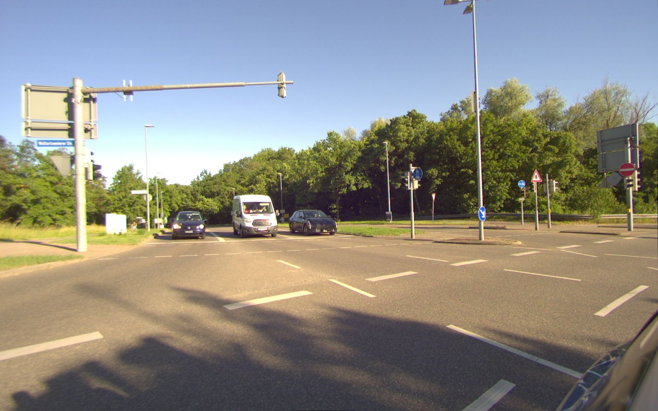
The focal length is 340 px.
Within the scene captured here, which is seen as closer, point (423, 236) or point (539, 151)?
point (423, 236)

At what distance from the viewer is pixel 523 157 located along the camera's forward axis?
116ft

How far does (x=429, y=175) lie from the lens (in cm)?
4541

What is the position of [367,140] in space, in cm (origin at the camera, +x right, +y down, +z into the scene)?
(611, -838, 4816)

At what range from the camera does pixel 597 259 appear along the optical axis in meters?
9.38

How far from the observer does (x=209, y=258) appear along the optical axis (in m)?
9.57

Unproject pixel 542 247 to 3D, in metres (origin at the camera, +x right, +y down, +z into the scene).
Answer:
(7.41, 1.52, 11.57)

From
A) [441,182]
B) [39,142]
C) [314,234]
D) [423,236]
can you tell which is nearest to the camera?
[39,142]

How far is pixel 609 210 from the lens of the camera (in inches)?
1347

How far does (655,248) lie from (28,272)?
1803 centimetres

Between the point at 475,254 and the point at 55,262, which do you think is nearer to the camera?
the point at 55,262

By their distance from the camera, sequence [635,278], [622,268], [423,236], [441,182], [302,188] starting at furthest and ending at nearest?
[302,188], [441,182], [423,236], [622,268], [635,278]

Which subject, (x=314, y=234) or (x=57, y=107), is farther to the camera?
(x=314, y=234)

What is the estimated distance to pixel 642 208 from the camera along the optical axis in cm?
3331

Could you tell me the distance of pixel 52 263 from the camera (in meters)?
8.14

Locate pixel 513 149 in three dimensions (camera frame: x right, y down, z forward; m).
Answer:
(19.55, -5.18, 35.28)

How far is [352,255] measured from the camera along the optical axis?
10.1 meters

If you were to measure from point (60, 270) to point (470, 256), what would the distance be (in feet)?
33.9

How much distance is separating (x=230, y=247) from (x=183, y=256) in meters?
2.97

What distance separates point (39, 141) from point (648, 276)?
1703 centimetres

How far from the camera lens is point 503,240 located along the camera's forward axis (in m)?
13.4

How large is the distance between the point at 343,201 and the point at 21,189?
1970 inches

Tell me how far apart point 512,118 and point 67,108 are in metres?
45.0
